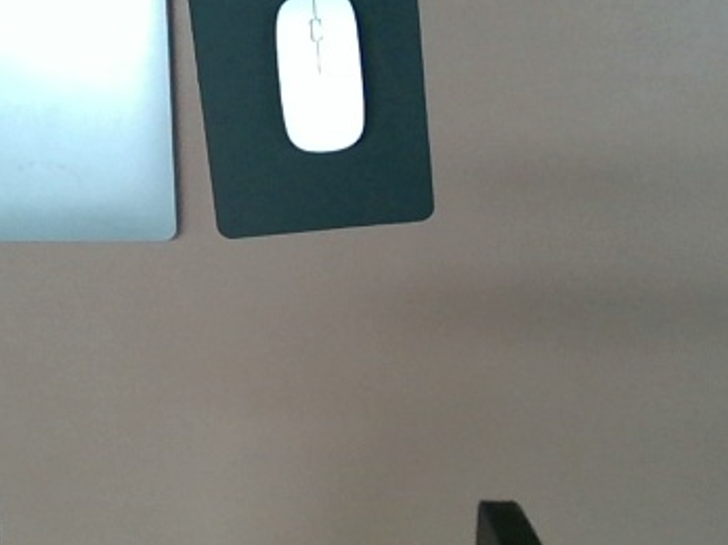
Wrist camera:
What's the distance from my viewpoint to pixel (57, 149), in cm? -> 58.5
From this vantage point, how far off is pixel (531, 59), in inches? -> 23.3
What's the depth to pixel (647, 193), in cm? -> 61.8
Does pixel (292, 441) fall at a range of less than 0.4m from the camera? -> No
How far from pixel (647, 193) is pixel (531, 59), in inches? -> 5.2
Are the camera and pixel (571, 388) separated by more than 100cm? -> No
